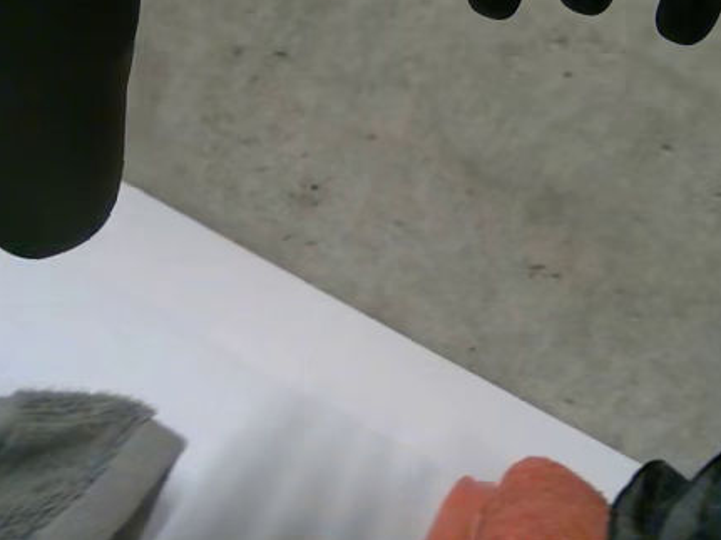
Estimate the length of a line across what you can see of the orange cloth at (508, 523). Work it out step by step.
Physical span ≈ 8.8 cm
Edge pixels: (434, 523), (608, 523)
Span in pixels = 608 − 434 = 174 px
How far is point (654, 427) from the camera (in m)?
0.562
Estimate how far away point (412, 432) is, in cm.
42.6
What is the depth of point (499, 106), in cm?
54.7
